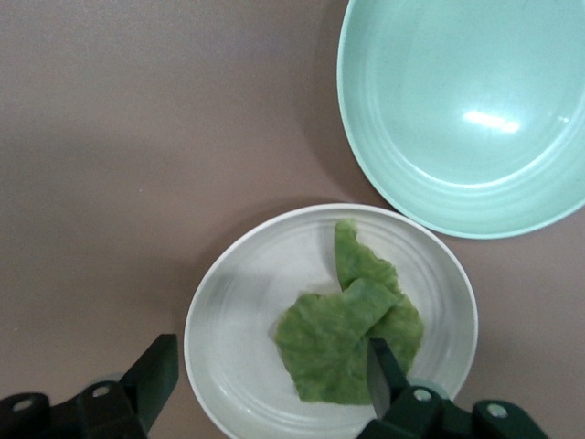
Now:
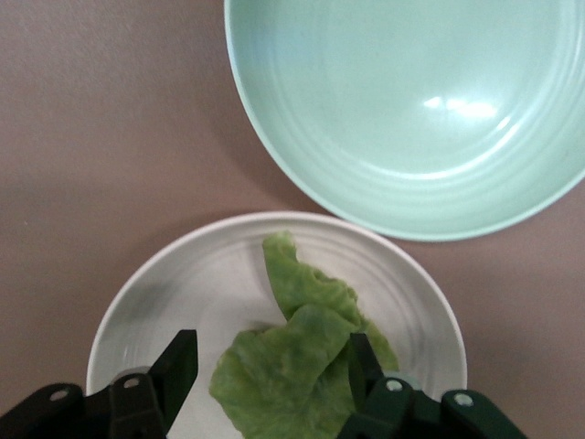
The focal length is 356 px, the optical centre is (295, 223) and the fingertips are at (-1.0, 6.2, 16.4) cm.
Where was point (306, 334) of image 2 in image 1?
[358, 300]
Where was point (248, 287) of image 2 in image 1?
[314, 259]
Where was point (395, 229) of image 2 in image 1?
[437, 225]
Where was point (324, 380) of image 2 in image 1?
[364, 338]
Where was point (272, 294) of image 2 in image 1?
[335, 266]
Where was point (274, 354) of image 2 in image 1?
[331, 314]
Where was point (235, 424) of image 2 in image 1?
[287, 367]
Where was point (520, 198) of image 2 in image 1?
[537, 212]
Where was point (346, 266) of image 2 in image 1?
[393, 250]
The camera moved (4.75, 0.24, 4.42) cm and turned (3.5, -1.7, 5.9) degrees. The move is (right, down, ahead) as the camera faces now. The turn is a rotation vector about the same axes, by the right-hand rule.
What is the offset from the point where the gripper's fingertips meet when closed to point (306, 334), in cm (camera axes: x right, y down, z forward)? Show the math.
Same point in image 1: (358, 300)
Lens distortion: small
With the camera's turn undone = (358, 300) rotated by (-3.5, 1.7, -5.9) degrees = (379, 316)
Disparity in x = 379 - 306 = 73 px
Pixels from centre = 379 - 295 = 84 px
Depth = (focal length · move right - pixels from centre · move ahead) / disparity = (356 · 4.75 - 84 · 4.42) / 73 = (1691 - 371.28) / 73 = 1319.72 / 73 = 18.1 cm
Right of the camera = (x - centre x) · depth / focal length = (306 - 295) · 18.1 / 356 = 0.6 cm
Down from the camera = (y - centre y) · depth / focal length = (334 - 223) · 18.1 / 356 = 5.6 cm
From the fingertips = (right, down, depth) - fingertips = (0.6, 5.6, 18.1) - (-1.0, 6.2, 16.4) = (1.6, -0.6, 1.7) cm
Between the fingers? no
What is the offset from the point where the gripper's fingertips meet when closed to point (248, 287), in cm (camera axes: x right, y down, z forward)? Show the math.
Same point in image 1: (314, 259)
Lens distortion: small
With the camera's turn undone = (314, 259) rotated by (-3.5, 1.7, -5.9) degrees = (330, 278)
Disparity in x = 330 - 248 = 82 px
Pixels from centre = 330 - 295 = 35 px
Depth = (focal length · move right - pixels from centre · move ahead) / disparity = (356 · 4.75 - 35 · 4.42) / 82 = (1691 - 154.7) / 82 = 1536.3 / 82 = 18.7 cm
Right of the camera = (x - centre x) · depth / focal length = (248 - 295) · 18.7 / 356 = -2.5 cm
Down from the camera = (y - centre y) · depth / focal length = (287 - 223) · 18.7 / 356 = 3.4 cm
From the fingertips = (right, down, depth) - fingertips = (-2.5, 3.4, 18.7) - (-1.0, 6.2, 16.4) = (-1.5, -2.8, 2.3) cm
Between the fingers? no
